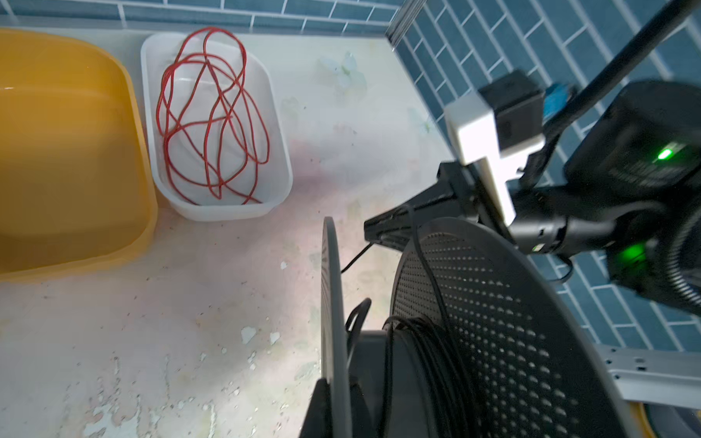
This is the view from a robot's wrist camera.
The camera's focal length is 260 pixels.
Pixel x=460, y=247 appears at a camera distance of 0.122 meters.
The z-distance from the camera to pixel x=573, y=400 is 0.069 meters.
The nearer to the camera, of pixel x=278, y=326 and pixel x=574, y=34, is pixel x=278, y=326.
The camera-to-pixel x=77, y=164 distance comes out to 0.296 meters.
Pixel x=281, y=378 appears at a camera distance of 0.323 meters.
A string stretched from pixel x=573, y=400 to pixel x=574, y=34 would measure 0.703 meters.
